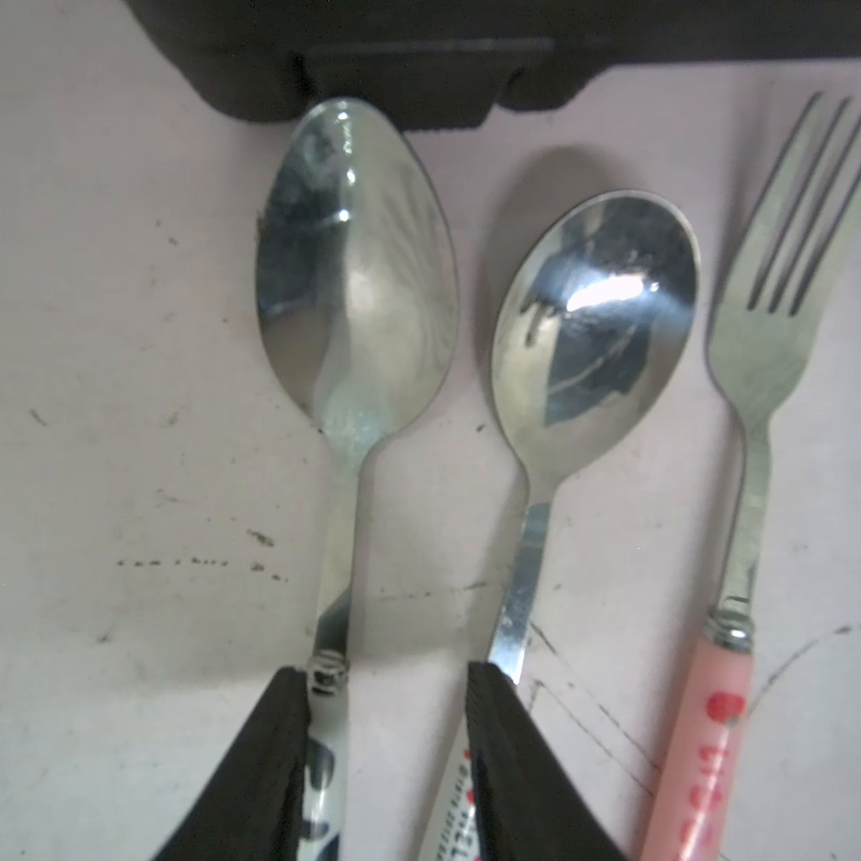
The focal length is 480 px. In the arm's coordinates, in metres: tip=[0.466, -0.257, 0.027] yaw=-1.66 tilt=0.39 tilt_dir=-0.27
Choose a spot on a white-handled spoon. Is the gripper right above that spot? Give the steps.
White-handled spoon: at (595, 312)
Going straight down, the gripper lands at: (386, 665)
Offset right in the image ~ 0.037 m
Offset up in the image ~ 0.070 m
Image right, in the arm's axes = (cos(yaw), sin(yaw)) = (cos(-1.66), sin(-1.66)) = (-0.089, -0.996)
Image up, in the arm's axes = (-sin(yaw), cos(yaw)) = (0.996, -0.089)
Move = offset right * image right + offset up * image up = 0.037 * (-0.089, -0.996) + 0.070 * (0.996, -0.089) = (0.066, -0.043) m
Goal = tip + move = (0.466, -0.257) + (0.066, -0.043) = (0.532, -0.300) m
Distance to move = sqrt(0.066**2 + (-0.043)**2) = 0.079 m
Lined up (within 0.02 m)? 0.079 >= 0.02, so no
